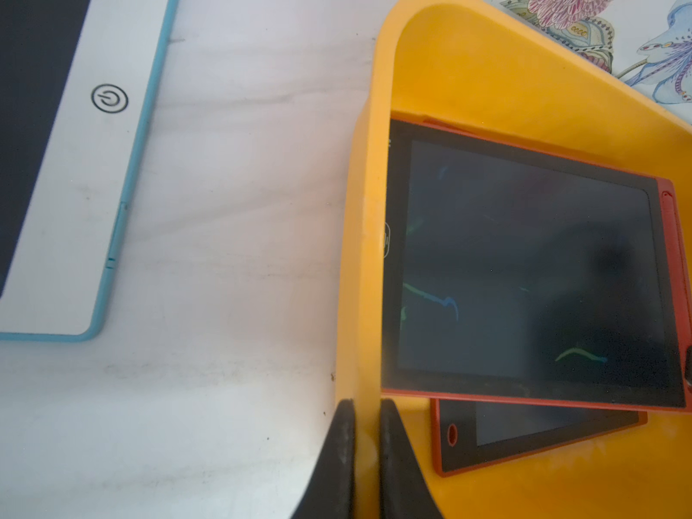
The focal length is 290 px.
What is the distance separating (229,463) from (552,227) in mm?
217

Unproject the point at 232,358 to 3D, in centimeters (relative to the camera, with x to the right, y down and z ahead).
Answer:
(-5.2, 4.3, 14.2)

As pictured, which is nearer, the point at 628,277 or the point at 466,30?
the point at 466,30

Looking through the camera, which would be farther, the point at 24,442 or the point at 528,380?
the point at 528,380

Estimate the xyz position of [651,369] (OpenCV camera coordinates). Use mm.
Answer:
(197, 66, 173)

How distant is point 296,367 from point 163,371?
0.057 metres

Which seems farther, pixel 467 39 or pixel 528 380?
pixel 528 380

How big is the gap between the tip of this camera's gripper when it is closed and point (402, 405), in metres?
0.074

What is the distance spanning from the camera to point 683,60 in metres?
0.307

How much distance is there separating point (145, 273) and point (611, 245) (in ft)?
0.898

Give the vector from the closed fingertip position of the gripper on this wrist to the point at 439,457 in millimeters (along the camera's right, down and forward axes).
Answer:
(43, 51, 58)

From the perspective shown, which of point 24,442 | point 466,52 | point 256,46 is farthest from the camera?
point 256,46

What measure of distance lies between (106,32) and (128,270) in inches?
4.01

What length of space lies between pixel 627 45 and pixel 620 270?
294 mm

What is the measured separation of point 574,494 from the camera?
0.557 feet

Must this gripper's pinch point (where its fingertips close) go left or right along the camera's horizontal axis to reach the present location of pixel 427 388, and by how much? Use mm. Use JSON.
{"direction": "right", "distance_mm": 33}

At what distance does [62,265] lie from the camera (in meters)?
0.123

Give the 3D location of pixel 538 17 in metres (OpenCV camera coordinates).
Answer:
(0.202, -0.236, 0.282)

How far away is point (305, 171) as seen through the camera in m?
0.166

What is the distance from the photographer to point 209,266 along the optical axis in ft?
0.473

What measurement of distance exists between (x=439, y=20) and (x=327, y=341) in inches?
6.03

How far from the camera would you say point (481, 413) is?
0.553 ft

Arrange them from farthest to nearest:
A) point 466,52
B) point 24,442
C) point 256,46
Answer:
point 256,46 → point 466,52 → point 24,442

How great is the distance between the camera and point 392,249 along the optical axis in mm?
147

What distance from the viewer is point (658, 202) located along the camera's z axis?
0.198m

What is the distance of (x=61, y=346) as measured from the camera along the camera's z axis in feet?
0.405

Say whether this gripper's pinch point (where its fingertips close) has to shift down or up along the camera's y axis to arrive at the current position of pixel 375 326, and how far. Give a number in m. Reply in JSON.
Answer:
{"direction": "up", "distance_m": 0.030}
